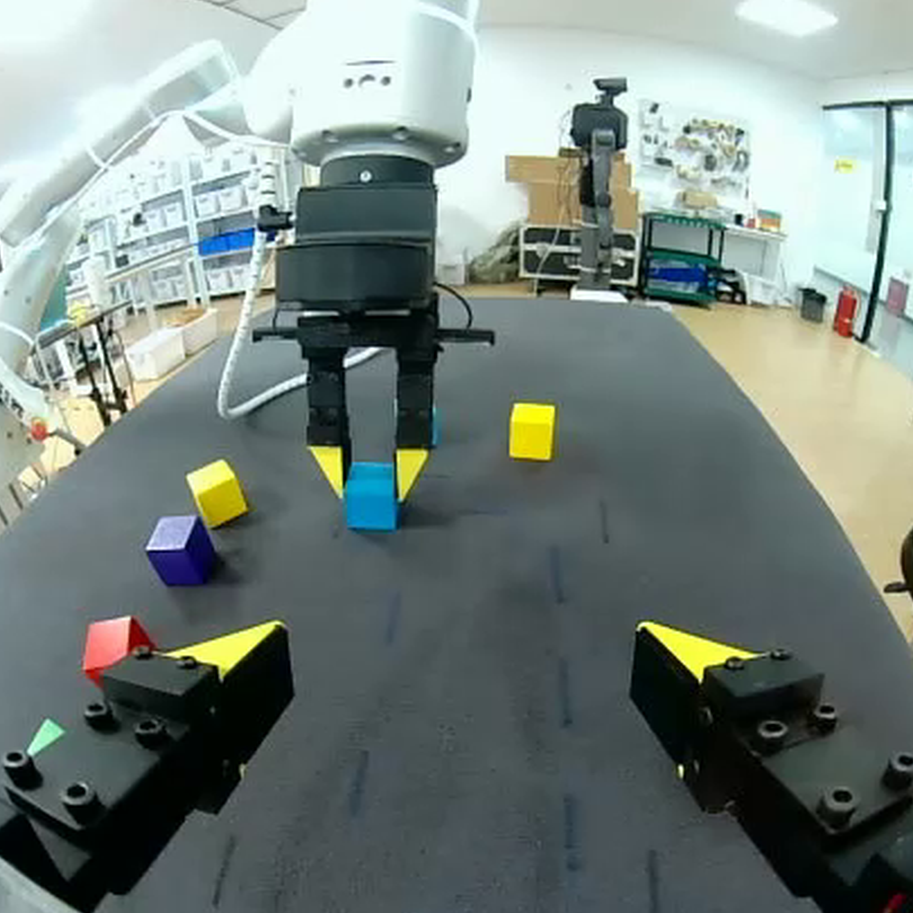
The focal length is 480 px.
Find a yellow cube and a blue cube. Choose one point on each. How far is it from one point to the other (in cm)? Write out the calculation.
Yellow cube: pixel (217, 490), depth ≈ 27.7 cm
Blue cube: pixel (370, 503), depth ≈ 27.4 cm
Gap across the image ≈ 10.7 cm
Depth gap = 27.7 - 27.4 = 0.3 cm
Total distance = sqrt(gap across the image^2 + depth gap^2) = sqrt(10.7^2 + 0.3^2) = 10.7 cm
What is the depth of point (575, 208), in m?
3.450
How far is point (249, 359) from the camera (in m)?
0.541
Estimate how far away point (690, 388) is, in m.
0.450
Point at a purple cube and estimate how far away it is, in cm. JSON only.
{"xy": [181, 548], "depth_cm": 22.5}
